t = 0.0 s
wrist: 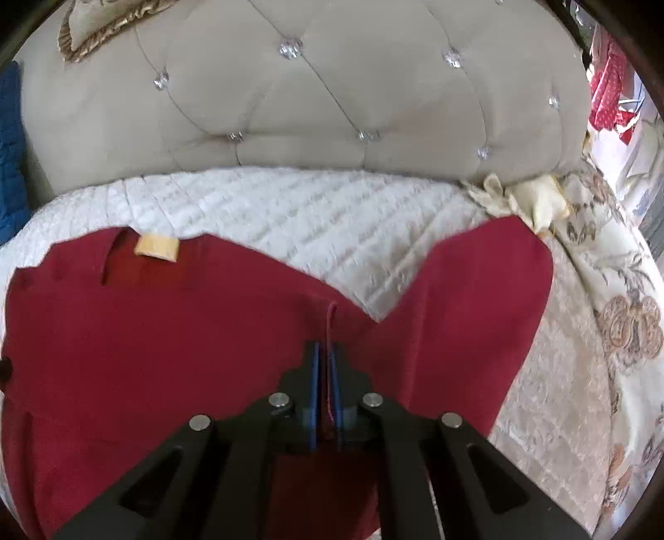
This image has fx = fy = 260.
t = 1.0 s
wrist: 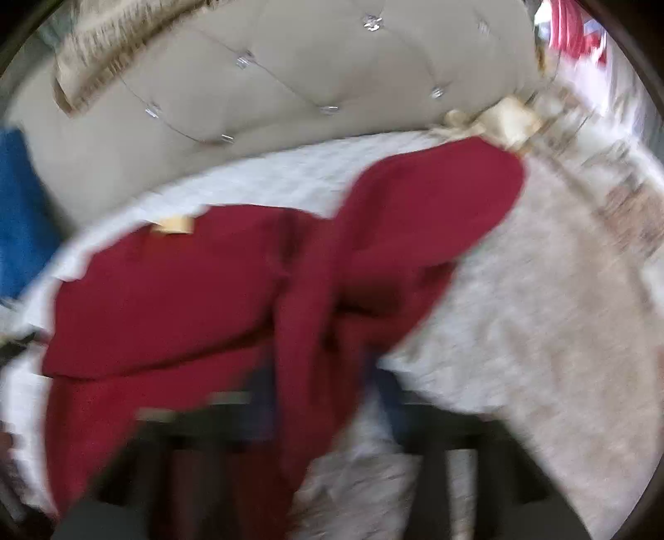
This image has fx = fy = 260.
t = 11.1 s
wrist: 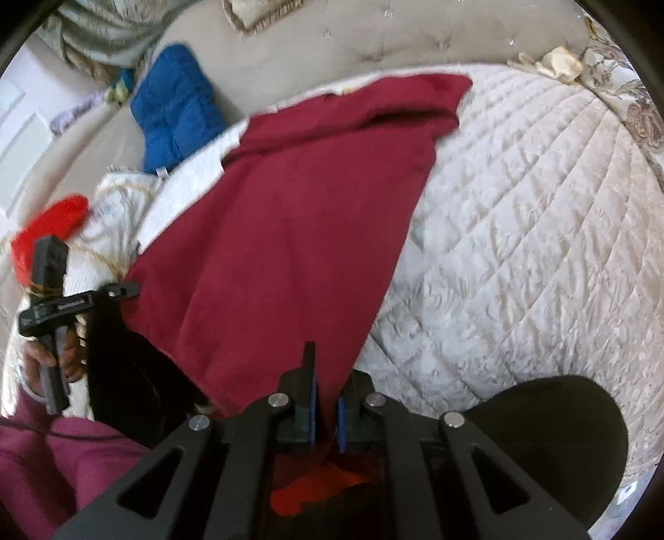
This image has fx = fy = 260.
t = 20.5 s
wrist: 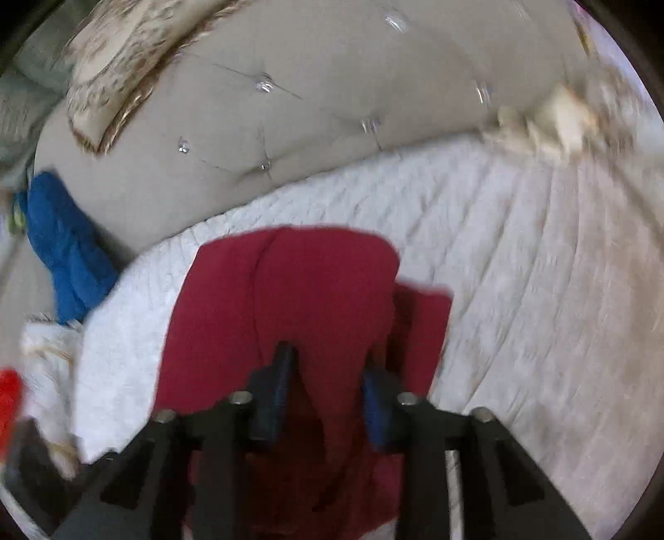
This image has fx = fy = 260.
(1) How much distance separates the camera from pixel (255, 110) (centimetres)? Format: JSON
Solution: {"estimate_cm": 24.2}
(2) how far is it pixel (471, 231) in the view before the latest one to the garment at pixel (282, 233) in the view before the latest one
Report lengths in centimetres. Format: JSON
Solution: {"estimate_cm": 15.9}
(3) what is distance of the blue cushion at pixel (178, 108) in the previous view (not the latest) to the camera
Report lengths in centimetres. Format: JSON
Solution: {"estimate_cm": 61.5}
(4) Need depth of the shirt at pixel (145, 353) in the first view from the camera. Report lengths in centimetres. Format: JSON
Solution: {"estimate_cm": 12.7}
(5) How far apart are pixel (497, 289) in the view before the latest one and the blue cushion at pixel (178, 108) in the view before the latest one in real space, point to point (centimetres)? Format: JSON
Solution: {"estimate_cm": 98.0}
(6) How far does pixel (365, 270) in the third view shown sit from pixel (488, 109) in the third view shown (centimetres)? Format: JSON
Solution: {"estimate_cm": 25.9}
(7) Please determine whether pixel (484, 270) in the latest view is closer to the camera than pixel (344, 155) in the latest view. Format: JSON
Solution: {"estimate": true}
